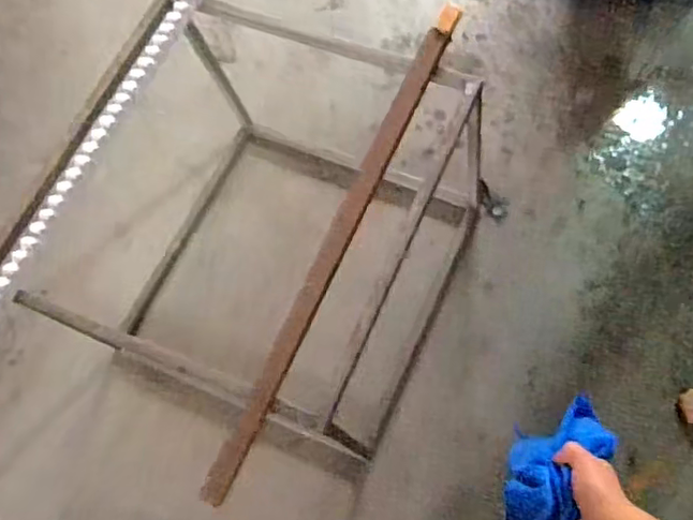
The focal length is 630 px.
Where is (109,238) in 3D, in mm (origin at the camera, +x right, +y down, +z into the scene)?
(-555, -47, 1612)

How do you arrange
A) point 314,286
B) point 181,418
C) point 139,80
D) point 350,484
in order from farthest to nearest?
point 181,418 → point 350,484 → point 139,80 → point 314,286

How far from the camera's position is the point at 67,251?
1.603 meters

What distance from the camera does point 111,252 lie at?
160.2cm

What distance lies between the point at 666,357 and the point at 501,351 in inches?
13.97

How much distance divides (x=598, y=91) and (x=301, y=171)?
0.772 meters

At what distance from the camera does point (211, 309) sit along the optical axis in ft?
5.071

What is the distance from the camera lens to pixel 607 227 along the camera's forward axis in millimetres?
1402

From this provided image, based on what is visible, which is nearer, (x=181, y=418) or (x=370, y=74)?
(x=181, y=418)

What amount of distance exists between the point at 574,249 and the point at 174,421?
1007mm

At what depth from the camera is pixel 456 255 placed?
1481 mm

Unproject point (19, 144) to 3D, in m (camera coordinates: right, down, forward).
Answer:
(-0.840, -0.299, 1.803)

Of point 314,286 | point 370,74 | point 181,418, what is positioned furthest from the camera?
point 370,74

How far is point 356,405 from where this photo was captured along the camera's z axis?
1.393 metres

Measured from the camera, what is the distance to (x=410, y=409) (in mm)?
1391

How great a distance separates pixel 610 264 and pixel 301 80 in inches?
38.19

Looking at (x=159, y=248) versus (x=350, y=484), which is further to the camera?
(x=159, y=248)

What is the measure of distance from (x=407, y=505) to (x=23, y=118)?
4.628 ft

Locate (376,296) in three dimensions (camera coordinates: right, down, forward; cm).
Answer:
(5.2, 6.0, 100.9)

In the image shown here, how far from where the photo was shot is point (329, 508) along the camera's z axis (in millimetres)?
1368

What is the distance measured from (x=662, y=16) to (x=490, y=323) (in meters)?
0.954

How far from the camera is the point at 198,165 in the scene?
5.324 feet

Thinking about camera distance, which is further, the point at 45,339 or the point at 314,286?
the point at 45,339
